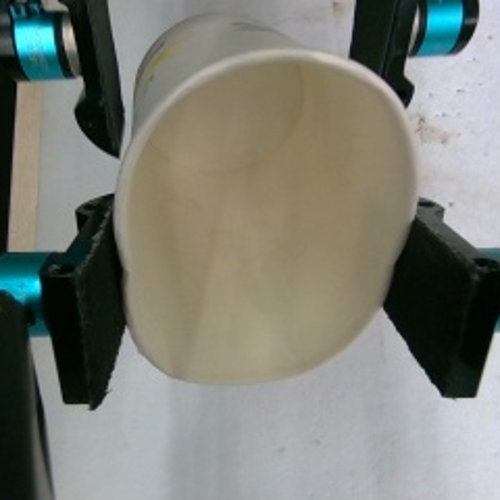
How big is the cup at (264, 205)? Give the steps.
True span ≈ 6.8 cm
Opposite edges: (233, 382), (294, 42)
Span in the image = sqrt((294 - 233)^2 + (382 - 42)^2) = 345 px
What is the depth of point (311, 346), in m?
0.103
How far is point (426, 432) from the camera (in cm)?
18.0
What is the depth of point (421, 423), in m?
0.181
